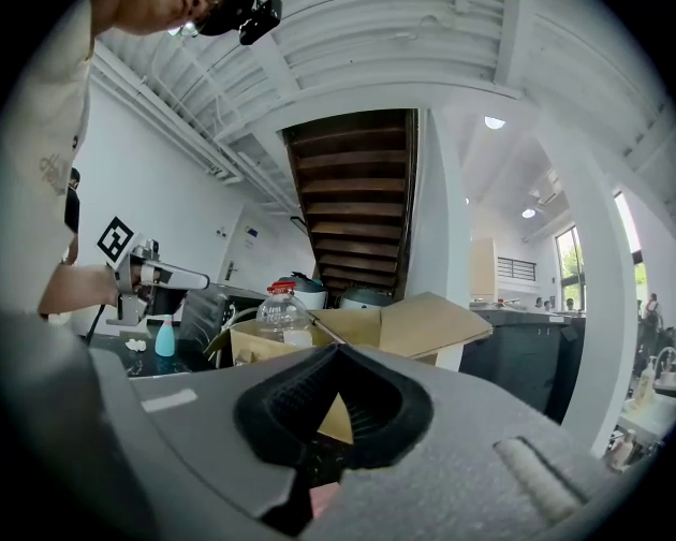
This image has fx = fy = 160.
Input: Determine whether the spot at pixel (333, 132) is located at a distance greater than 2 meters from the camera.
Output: No
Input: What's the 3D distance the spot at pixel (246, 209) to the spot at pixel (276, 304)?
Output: 2.51 meters
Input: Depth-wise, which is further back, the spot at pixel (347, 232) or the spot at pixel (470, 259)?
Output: The spot at pixel (347, 232)
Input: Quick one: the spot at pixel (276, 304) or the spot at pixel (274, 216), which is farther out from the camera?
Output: The spot at pixel (274, 216)
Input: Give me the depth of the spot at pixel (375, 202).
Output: 1.65 meters
